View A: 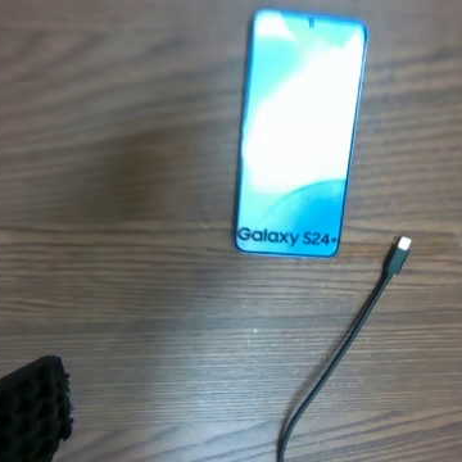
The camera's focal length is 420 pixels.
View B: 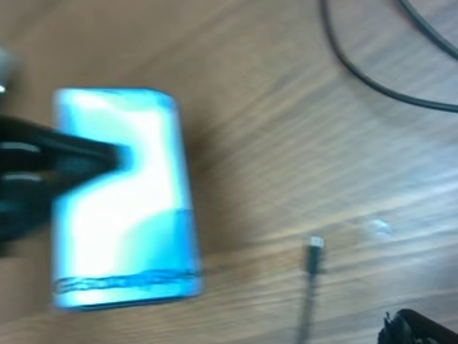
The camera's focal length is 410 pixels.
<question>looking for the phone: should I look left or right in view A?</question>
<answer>Right.</answer>
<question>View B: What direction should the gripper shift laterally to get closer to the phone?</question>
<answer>Left.</answer>
